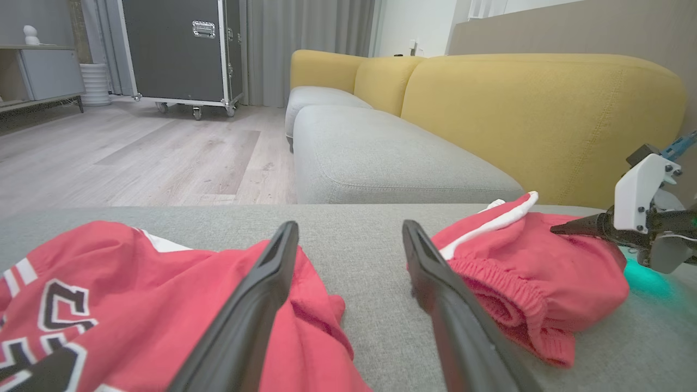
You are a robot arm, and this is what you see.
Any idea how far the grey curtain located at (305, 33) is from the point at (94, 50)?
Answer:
2.15 m
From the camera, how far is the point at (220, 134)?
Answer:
1.92 m
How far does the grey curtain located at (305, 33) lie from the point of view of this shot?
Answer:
2.99 m
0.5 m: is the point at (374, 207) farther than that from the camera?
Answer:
no
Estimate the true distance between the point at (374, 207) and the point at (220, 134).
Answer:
1.88 m
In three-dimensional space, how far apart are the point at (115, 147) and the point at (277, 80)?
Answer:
2.12 m
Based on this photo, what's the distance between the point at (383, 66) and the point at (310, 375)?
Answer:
2.02 m
